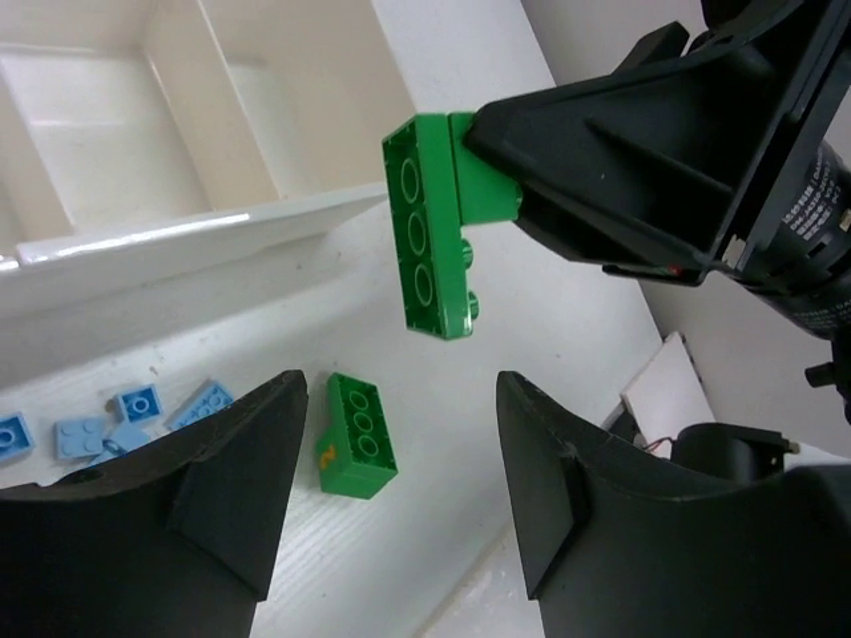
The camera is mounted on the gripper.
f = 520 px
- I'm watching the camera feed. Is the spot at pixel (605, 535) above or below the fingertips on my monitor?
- below
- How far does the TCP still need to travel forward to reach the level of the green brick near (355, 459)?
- 3.9 cm
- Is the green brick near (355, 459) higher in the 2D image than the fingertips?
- no
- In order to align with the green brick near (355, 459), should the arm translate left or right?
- left
